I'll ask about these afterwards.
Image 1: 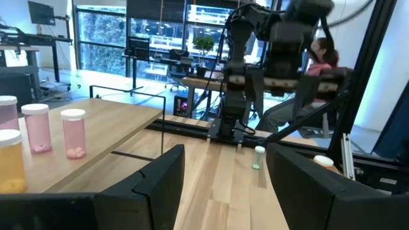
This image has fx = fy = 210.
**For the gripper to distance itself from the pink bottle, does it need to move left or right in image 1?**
right

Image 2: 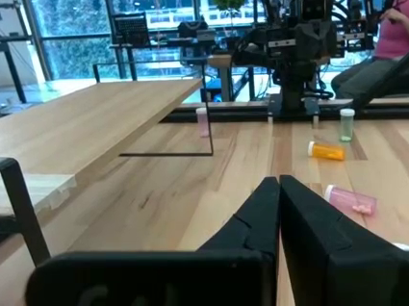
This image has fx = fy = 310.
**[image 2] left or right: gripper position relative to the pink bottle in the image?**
left

